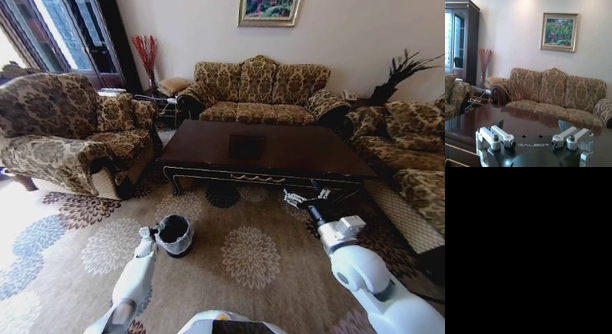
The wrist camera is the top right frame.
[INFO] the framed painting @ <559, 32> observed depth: 2.60 m
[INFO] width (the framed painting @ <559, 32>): 0.77 m
